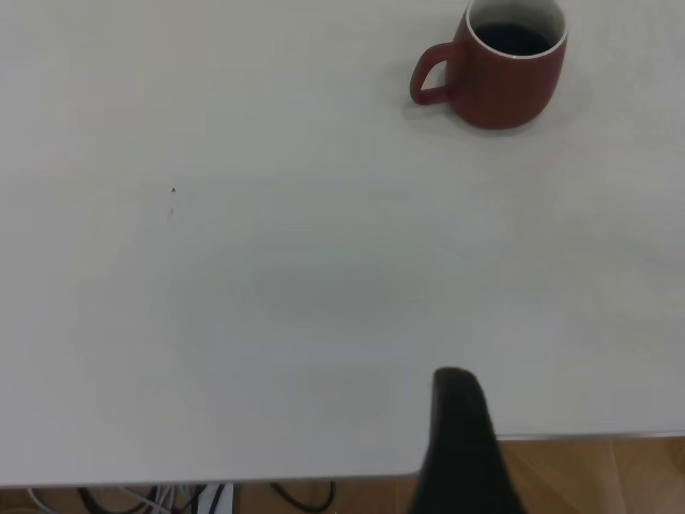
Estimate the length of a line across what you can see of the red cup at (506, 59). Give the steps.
Actual span ≈ 9.1 cm
Endpoints: (454, 40), (558, 79)
Span in the image = √((558 − 454)² + (79 − 40)²) = 111 px
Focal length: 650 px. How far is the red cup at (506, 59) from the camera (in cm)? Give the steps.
Depth = focal length × actual span ÷ span in the image = 650 × 9.1 ÷ 111 = 53.3 cm
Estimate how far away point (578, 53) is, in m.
0.614
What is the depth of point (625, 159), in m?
0.564
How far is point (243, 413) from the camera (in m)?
0.476
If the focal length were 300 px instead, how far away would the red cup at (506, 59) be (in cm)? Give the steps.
Depth = focal length × actual span ÷ span in the image = 300 × 9.1 ÷ 111 = 24.6 cm
